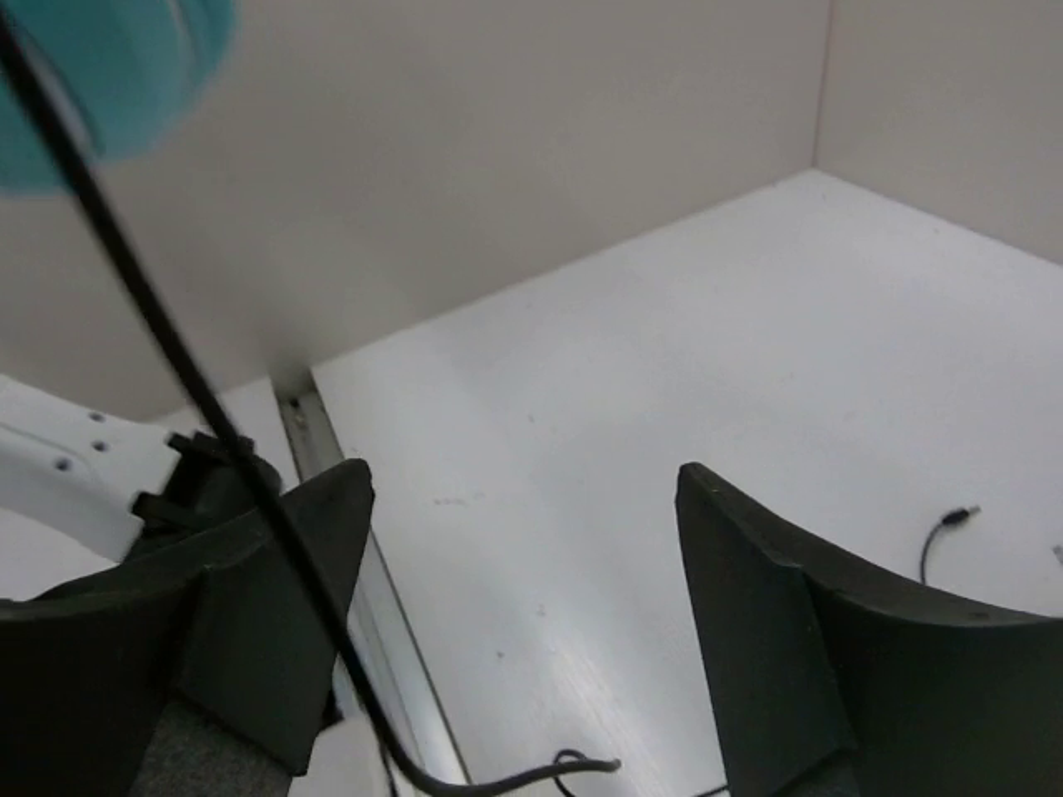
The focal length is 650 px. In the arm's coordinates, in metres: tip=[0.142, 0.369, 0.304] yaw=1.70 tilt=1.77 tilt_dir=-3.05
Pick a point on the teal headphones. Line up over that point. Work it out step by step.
Teal headphones: pixel (135, 90)
Going straight down, the gripper lands: below the picture
Error right in the picture ≈ -0.055 m
Error up in the picture ≈ 0.020 m
Picture right, in the arm's axes = (cos(yaw), sin(yaw)) = (cos(1.70), sin(1.70)) = (-0.129, 0.992)
Picture up, in the arm's axes = (-sin(yaw), cos(yaw)) = (-0.992, -0.129)
Move = error right × picture right + error up × picture up = -0.055 × (-0.129, 0.992) + 0.020 × (-0.992, -0.129) = (-0.013, -0.057) m
Goal = tip + move = (0.142, 0.369) + (-0.013, -0.057) = (0.129, 0.312) m
Distance to move = √((-0.013)² + (-0.057)²) = 0.058 m
Lined up before the move (within 0.02 m)? 0.058 ≥ 0.02, so no
